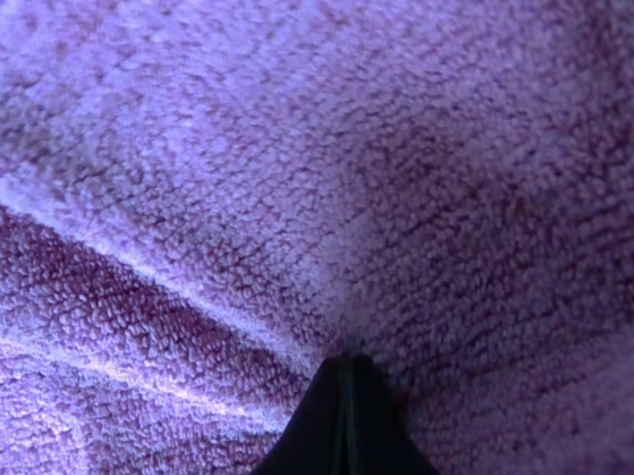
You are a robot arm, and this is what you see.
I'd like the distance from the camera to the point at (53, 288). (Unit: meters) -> 0.103 m
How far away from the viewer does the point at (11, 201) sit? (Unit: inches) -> 4.0 in
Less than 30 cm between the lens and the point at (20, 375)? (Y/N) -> Y
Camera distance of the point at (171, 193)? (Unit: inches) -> 3.8 in
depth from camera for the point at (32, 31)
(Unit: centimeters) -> 9.6 cm
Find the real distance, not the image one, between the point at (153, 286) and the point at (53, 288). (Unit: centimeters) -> 2.5 cm
